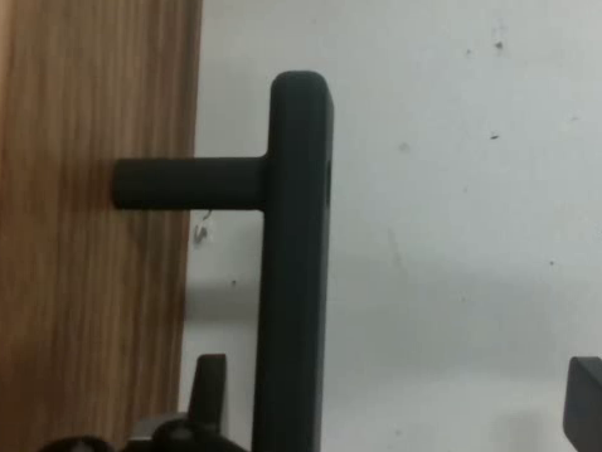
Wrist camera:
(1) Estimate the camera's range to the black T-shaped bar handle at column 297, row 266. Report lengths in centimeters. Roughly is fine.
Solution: Somewhere near 18 centimeters.
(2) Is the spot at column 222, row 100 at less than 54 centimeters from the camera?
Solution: Yes.
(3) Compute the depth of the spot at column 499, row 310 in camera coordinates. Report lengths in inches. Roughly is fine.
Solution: It's roughly 9 inches from the lens.
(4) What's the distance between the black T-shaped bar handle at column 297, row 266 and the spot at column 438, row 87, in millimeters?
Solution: ~103 millimeters
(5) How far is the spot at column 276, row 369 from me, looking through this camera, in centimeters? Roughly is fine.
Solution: Approximately 17 centimeters.
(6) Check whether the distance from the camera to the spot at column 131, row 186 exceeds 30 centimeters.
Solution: No.
